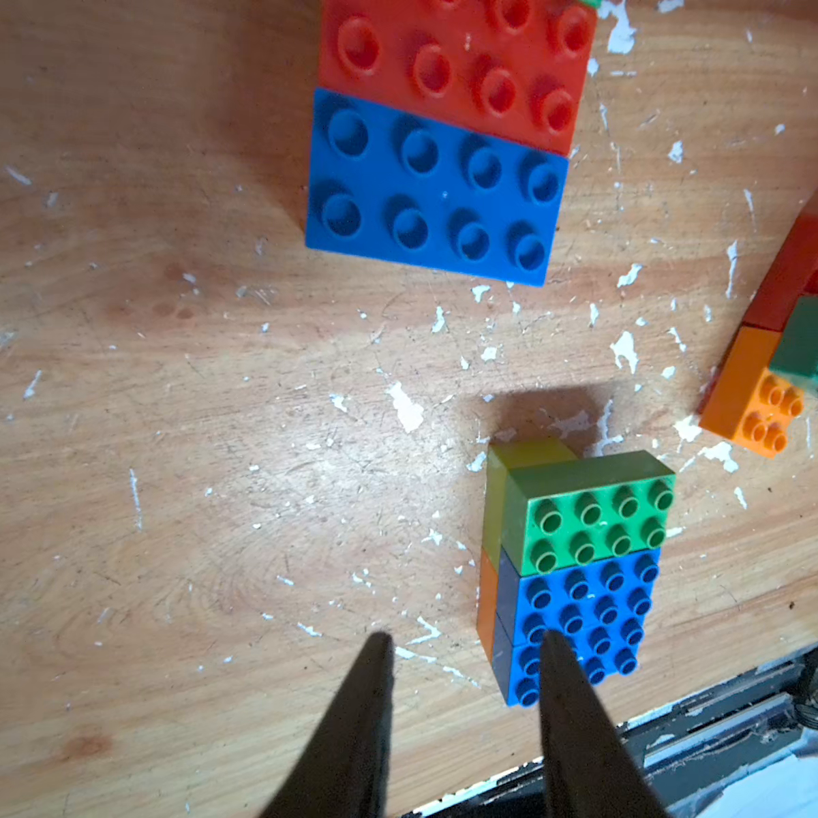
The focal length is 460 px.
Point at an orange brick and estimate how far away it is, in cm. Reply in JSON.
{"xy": [751, 410], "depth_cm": 20.4}
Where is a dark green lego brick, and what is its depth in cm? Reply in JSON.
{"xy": [583, 509], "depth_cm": 16.2}
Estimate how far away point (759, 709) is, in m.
0.358
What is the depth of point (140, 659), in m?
0.172
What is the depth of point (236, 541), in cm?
16.9
